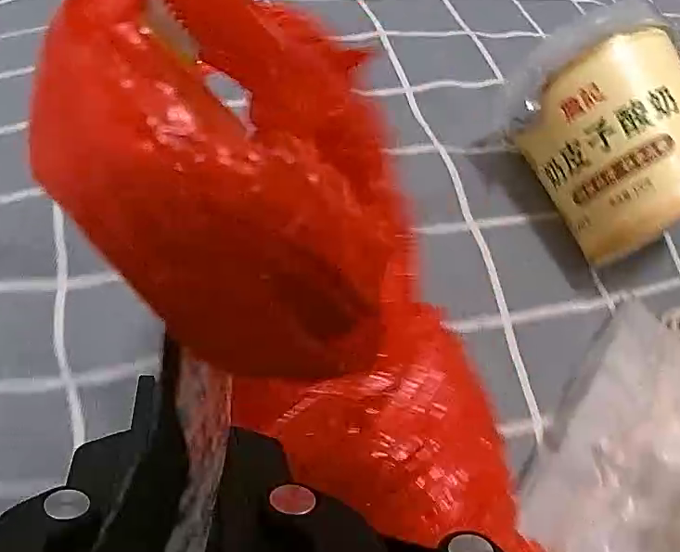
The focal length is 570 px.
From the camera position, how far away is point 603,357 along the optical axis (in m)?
0.172

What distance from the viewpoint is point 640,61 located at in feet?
0.525

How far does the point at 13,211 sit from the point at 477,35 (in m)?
0.234

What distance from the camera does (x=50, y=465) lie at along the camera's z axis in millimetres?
141

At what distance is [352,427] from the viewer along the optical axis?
0.125m

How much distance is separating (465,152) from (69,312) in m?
0.161

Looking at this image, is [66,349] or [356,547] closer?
[356,547]

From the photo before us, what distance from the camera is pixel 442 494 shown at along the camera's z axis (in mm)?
118

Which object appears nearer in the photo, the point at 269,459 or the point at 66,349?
the point at 269,459

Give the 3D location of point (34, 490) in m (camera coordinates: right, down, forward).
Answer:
(-0.082, 0.062, 0.136)

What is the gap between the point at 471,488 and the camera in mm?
120

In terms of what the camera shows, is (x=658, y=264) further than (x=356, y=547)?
Yes

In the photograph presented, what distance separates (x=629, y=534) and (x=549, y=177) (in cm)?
12.0

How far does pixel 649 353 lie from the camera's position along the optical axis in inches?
6.58

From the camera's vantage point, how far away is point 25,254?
0.171m

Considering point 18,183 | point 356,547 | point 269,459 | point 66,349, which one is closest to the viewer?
point 356,547

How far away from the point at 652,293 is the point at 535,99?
0.095 m

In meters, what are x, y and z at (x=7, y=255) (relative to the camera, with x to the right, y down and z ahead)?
(-0.111, -0.007, 0.169)

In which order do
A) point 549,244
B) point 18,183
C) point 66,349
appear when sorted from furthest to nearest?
point 549,244 → point 18,183 → point 66,349

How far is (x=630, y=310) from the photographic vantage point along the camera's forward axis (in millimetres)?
186

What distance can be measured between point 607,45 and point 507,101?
0.043 m

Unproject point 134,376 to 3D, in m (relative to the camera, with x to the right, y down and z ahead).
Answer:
(-0.060, 0.030, 0.159)

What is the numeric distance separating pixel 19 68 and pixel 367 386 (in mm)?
208
